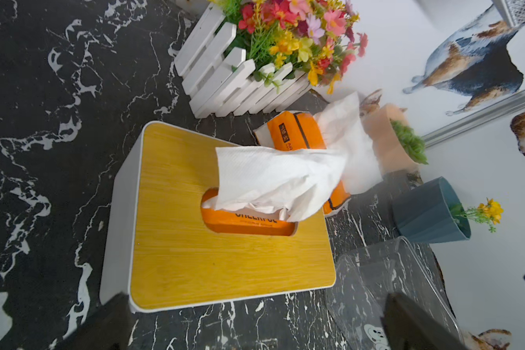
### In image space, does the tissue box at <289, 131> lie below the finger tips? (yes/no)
No.

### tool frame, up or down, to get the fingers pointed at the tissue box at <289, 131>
Go down.

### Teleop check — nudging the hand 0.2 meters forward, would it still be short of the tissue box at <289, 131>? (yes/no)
yes

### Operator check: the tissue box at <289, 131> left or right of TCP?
Right, judging by the image.

